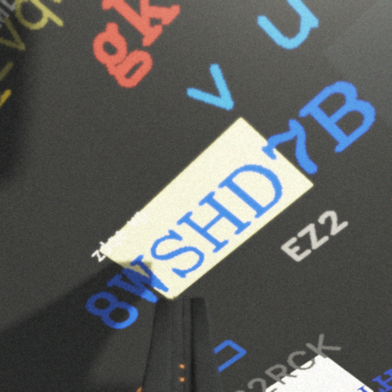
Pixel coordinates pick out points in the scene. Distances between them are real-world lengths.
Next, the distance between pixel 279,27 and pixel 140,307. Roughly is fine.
About 106mm apart.

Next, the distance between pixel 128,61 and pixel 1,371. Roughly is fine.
About 134mm apart.

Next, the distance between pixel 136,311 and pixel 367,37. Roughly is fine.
About 117mm apart.

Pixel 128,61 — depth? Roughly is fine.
About 135mm.

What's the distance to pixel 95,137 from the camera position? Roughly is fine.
Somewhere near 146mm.

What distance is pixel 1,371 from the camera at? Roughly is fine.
196mm.

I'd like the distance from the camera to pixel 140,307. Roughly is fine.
Estimated at 182mm.

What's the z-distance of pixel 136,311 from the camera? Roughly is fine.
About 183mm.

